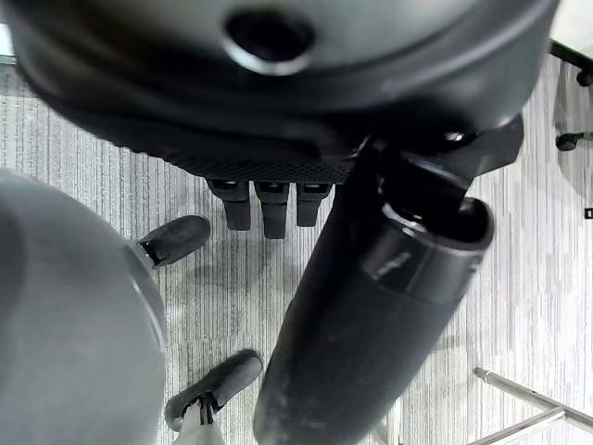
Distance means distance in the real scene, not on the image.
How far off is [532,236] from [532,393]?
51.5 centimetres

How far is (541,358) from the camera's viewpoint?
92.7 cm

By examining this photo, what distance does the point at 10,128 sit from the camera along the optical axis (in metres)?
0.49

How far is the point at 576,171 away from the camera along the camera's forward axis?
1016mm

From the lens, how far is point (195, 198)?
1.923 ft

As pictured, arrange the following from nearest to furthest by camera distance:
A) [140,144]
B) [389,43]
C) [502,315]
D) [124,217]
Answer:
[389,43]
[140,144]
[124,217]
[502,315]

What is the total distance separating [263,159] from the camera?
0.229ft

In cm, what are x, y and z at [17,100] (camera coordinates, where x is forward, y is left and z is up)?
(49.0, 52.4, 23.8)

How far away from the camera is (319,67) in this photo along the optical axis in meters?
0.05

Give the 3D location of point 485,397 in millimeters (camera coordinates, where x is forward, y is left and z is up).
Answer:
(846, -536, -497)

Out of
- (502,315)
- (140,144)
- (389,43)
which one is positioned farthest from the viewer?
(502,315)

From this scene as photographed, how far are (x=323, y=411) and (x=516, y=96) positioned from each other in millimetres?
88

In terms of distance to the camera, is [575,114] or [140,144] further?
[575,114]

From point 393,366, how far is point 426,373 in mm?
839

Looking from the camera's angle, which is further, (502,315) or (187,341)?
(502,315)

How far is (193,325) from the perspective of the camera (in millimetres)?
586

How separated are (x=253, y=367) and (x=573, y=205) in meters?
1.21

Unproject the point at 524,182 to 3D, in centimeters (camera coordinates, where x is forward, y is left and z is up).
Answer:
(90.6, -69.9, 16.6)

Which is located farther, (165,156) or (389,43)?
(165,156)

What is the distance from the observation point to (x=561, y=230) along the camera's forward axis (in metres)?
0.97

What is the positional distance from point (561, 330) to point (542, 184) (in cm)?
51.3

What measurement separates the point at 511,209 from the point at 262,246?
79.3 centimetres

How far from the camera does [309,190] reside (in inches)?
4.68
